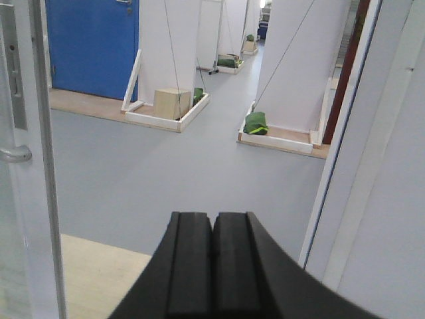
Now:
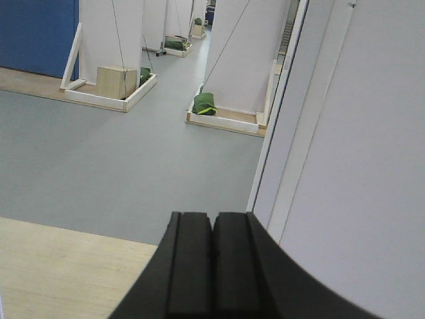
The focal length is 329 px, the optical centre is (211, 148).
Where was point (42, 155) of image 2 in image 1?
[105, 175]
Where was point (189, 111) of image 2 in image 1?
[240, 131]
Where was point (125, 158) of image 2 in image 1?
[178, 179]
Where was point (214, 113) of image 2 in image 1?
[265, 133]
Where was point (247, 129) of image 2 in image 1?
[300, 149]
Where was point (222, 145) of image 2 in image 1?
[273, 165]
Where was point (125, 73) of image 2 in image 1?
[179, 95]
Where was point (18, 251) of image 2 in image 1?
[82, 269]
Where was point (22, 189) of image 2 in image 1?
[87, 208]
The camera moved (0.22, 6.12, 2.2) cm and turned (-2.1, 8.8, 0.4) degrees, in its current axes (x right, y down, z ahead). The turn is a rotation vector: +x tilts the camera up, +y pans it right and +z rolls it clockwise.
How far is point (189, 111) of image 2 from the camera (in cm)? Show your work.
Same point in image 1: (240, 131)
Lens distortion: small
With the camera's turn undone = (240, 131) rotated by (2.1, -8.8, -0.4) degrees = (189, 119)
Shift in y = 119 − 111 = 8 px, too small to triangulate
Estimated depth ≈ 270.2 cm
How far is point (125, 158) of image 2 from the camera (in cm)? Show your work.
Same point in image 1: (178, 179)
Lens distortion: small
With the camera's turn undone = (178, 179) rotated by (2.1, -8.8, -0.4) degrees = (126, 168)
Shift in y = 168 − 158 = 10 px
Pixels from centre = 168 − 148 = 20 px
Depth = (focal length × move down − pixels from centre × move ahead) ÷ shift = (329 × 6.12 − 20 × 2.2) ÷ 10 = (2013.48 − 44) ÷ 10 = 1969.48 ÷ 10 = 196.9 cm
